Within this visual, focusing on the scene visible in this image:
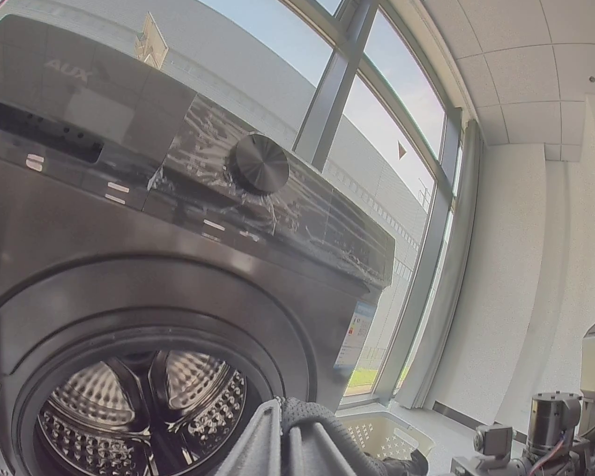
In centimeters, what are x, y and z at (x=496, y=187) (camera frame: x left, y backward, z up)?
(-207.0, -215.0, 59.1)

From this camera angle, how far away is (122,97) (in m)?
0.16

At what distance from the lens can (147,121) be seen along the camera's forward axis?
17.1 cm

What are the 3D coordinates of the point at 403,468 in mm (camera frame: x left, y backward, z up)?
(-285, -421, -569)

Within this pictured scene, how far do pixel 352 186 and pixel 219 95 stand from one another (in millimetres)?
813

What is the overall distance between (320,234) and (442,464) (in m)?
1.68

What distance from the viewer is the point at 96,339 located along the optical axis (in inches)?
6.14

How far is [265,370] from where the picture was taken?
0.899 ft

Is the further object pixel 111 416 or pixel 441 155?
pixel 441 155

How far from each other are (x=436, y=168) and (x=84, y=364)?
2.46 metres

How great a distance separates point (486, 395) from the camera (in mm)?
1548

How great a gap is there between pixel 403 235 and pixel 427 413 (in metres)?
1.60

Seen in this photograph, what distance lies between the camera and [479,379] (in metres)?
1.64

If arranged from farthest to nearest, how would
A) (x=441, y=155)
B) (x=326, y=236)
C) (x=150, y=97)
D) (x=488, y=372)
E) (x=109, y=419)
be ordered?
(x=441, y=155)
(x=488, y=372)
(x=109, y=419)
(x=326, y=236)
(x=150, y=97)

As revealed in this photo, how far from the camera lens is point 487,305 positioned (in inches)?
72.66

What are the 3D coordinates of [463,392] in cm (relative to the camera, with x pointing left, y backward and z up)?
(-153.5, -167.7, -132.2)

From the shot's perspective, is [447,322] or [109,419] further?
[447,322]

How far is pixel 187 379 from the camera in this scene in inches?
19.36

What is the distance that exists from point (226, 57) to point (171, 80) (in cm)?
94.2

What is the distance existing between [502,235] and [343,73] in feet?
6.79

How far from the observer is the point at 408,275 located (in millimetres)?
1918

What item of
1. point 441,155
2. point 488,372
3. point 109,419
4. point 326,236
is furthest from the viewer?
point 441,155

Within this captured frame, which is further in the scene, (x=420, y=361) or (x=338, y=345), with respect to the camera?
(x=420, y=361)
